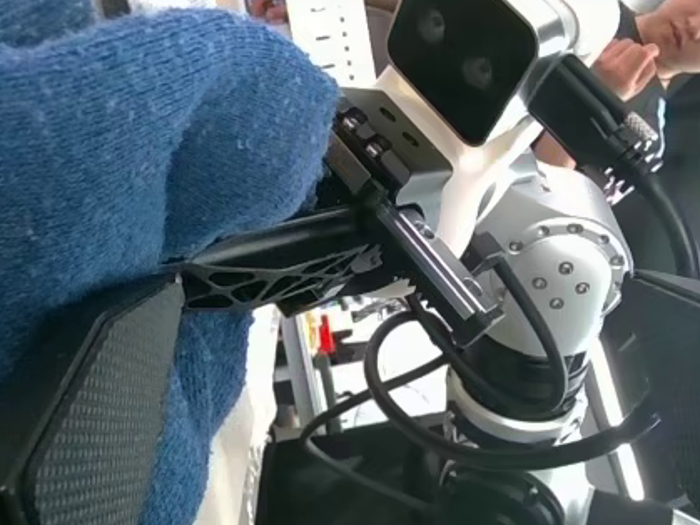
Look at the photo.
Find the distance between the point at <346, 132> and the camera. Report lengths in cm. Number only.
16.4
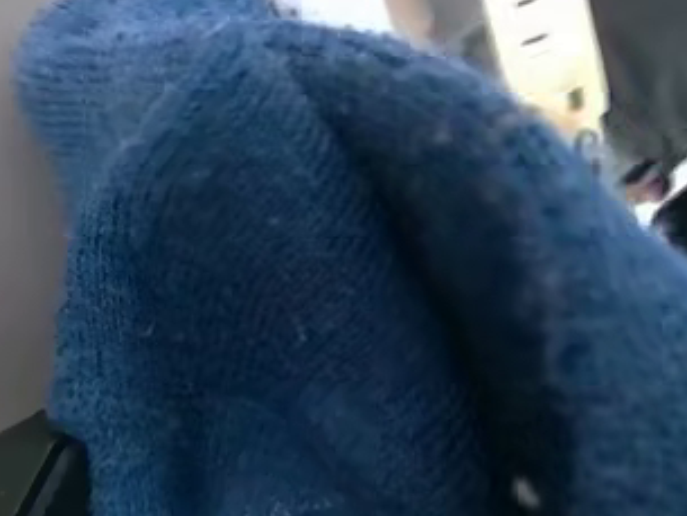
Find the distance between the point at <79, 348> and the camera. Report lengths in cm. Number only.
8.1
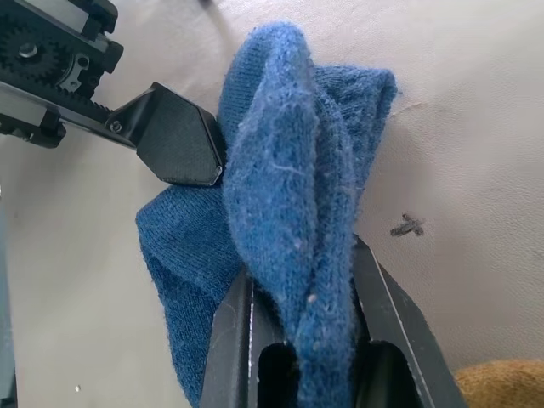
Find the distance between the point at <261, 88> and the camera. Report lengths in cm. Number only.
7.5
